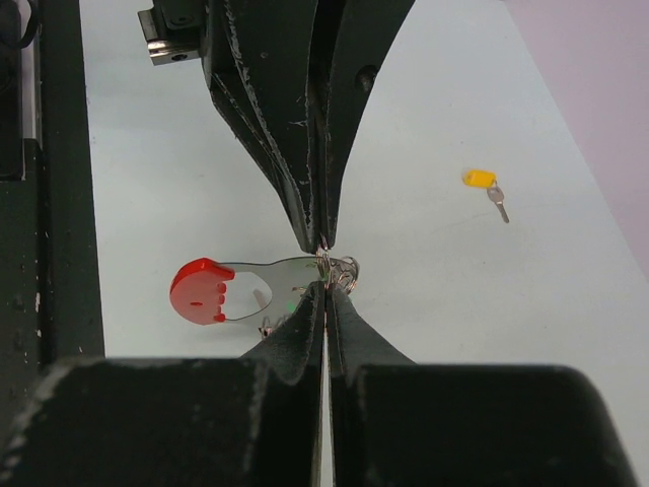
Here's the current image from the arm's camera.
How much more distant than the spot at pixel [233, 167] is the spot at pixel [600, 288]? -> by 12.6 cm
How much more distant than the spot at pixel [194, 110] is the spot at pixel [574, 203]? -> by 16.7 cm
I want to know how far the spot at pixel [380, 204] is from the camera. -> I'd say 46.3 cm.
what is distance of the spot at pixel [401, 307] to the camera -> Maybe 41.9 cm.
